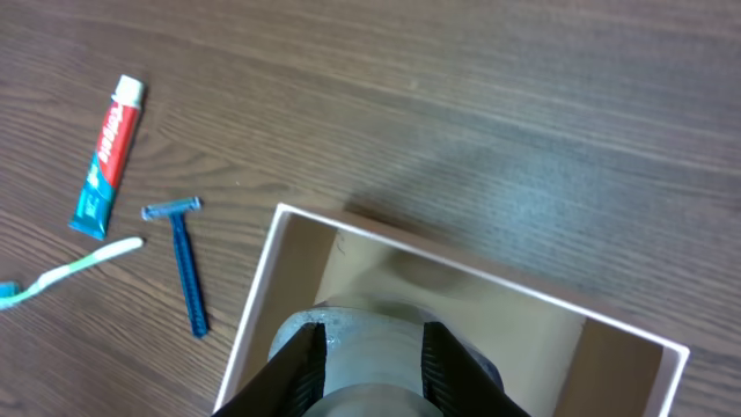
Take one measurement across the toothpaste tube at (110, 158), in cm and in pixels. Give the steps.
Actual size ≈ 14.5 cm
Endpoints: (86, 233), (136, 80)
Size in the image = √((136 − 86)² + (233 − 80)²) = 161 px
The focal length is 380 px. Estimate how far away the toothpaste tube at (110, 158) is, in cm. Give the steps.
Depth = focal length × actual size / size in the image = 380 × 14.5 / 161 = 34.2 cm
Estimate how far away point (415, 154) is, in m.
0.279
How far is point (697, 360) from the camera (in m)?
0.231
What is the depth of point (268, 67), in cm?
31.4
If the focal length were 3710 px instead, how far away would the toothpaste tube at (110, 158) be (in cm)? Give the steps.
Depth = focal length × actual size / size in the image = 3710 × 14.5 / 161 = 334.1 cm
